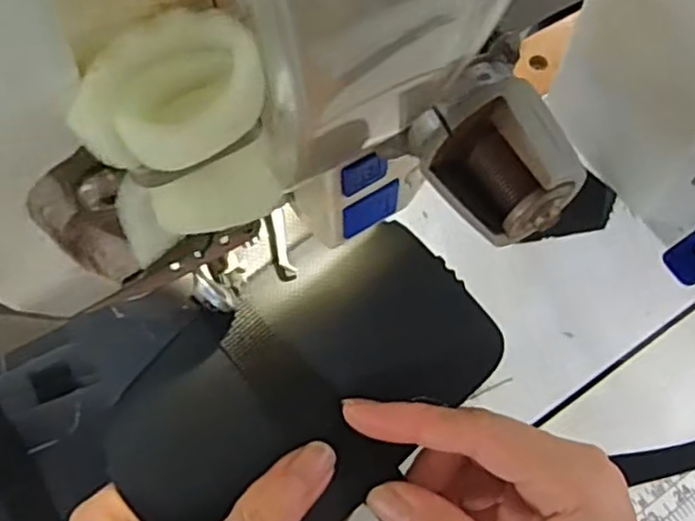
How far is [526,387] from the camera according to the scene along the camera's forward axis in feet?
1.33

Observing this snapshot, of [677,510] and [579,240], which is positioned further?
[579,240]

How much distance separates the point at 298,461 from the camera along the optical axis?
0.22 meters

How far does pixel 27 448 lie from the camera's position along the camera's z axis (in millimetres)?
326

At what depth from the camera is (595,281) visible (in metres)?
0.44

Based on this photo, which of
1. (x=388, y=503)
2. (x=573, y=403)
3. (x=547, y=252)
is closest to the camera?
(x=388, y=503)

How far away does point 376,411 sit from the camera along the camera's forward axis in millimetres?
220

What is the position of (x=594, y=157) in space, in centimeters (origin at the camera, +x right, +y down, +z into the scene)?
(17.2, -7.1, 46.8)

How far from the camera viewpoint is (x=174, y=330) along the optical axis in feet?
0.79

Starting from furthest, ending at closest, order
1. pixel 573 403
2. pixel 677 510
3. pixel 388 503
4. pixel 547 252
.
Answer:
1. pixel 547 252
2. pixel 573 403
3. pixel 677 510
4. pixel 388 503

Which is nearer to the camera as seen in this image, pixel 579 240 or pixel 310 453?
pixel 310 453

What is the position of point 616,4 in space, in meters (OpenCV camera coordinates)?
(0.148, -0.140, 0.374)

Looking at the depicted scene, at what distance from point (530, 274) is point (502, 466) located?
9.80 inches

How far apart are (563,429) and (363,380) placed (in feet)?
0.70

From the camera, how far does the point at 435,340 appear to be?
0.23 meters

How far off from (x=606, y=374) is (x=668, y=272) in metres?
0.09

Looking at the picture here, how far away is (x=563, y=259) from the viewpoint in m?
0.45

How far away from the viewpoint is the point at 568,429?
0.39m

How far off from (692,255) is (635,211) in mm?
49

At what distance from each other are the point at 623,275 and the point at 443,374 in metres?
0.26

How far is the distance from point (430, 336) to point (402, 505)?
0.181 ft

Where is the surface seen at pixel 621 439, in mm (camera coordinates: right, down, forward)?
(162, 106, 388)
